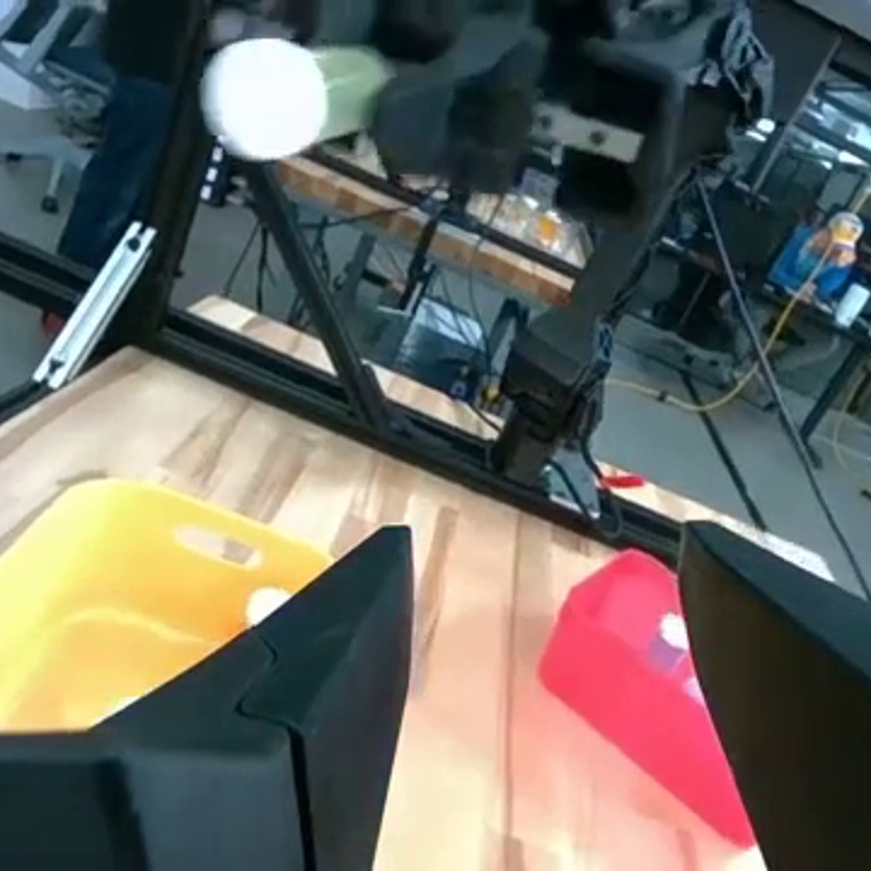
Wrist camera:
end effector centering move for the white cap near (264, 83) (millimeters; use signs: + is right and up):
(-63, 66)
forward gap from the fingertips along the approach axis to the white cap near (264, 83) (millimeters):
103
